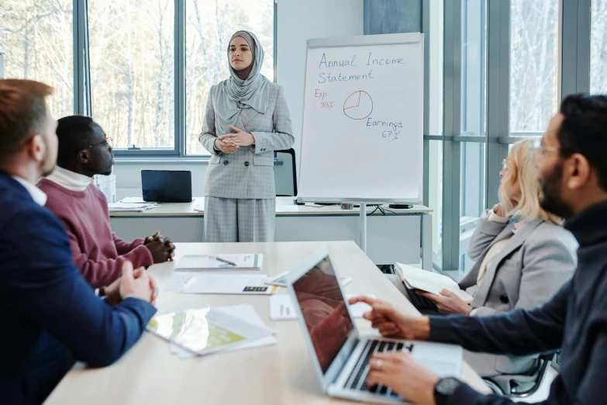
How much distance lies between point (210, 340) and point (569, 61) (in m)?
2.00

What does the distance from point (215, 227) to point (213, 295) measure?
4.74ft

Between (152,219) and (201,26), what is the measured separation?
10.6 ft

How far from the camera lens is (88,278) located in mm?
1548

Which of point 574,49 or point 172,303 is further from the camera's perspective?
point 574,49

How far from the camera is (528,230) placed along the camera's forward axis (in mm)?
1685

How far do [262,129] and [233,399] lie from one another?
217 cm

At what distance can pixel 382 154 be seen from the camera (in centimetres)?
291

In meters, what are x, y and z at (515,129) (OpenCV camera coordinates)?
(1.25, -0.43, 3.18)

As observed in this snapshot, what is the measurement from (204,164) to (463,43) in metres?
2.94

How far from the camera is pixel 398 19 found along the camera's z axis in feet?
15.5

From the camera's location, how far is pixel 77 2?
5.61 meters

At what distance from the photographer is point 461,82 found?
4047 mm

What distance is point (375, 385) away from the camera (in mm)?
998

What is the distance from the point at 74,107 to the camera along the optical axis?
18.8 feet

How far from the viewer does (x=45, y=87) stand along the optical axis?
1098mm

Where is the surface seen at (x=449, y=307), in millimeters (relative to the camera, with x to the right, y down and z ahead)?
(502, 362, 1862)

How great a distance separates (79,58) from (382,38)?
156 inches

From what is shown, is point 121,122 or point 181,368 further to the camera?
point 121,122

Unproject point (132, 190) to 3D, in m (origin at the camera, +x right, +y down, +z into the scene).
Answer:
(-1.79, -0.13, 5.67)

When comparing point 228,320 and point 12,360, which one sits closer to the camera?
point 12,360

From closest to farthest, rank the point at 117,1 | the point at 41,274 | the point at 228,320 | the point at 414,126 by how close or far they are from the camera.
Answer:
the point at 41,274 → the point at 228,320 → the point at 414,126 → the point at 117,1

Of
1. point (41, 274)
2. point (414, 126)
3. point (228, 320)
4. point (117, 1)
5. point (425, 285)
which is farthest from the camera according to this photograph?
point (117, 1)
